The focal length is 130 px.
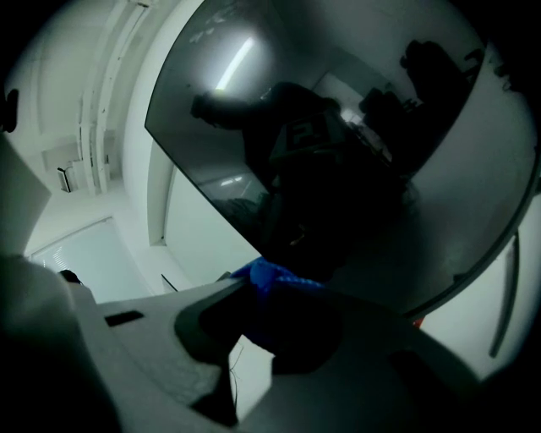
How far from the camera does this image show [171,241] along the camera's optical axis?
1.080 m

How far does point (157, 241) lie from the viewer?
1.157m

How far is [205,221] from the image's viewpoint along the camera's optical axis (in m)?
0.703

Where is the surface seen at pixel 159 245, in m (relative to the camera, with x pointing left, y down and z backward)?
(1.160, 0.343, -1.158)

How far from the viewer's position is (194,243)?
84.4 centimetres

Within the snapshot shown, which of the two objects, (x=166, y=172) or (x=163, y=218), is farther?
(x=163, y=218)

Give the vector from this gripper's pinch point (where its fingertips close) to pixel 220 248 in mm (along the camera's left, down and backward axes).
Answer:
(254, 145, -613)

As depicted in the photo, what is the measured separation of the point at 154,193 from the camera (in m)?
0.749

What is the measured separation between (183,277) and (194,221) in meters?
0.808

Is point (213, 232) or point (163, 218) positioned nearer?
point (213, 232)

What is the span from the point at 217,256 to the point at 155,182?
660 mm

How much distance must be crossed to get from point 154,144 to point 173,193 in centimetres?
36.2

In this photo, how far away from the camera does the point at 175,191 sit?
2.525 feet

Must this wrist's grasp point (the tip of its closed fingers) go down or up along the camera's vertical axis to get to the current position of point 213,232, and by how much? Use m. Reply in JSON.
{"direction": "down", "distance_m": 0.052}

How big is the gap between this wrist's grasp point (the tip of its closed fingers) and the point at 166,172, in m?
0.958

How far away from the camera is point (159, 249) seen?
113.8cm

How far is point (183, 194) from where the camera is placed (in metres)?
0.725

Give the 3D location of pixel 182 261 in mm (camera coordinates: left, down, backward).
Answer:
(818, 469, -1103)

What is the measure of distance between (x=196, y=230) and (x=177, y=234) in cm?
34.7

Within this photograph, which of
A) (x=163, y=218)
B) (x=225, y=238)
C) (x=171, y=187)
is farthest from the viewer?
(x=163, y=218)

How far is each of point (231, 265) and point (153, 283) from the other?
0.962m

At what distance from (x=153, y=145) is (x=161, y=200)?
47.0cm

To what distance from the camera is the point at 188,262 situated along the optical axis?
1.032 m

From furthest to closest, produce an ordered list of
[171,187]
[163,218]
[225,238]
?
[163,218], [171,187], [225,238]

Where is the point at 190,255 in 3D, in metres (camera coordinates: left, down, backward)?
(0.613, 0.342, -0.951)

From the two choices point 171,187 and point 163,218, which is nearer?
point 171,187
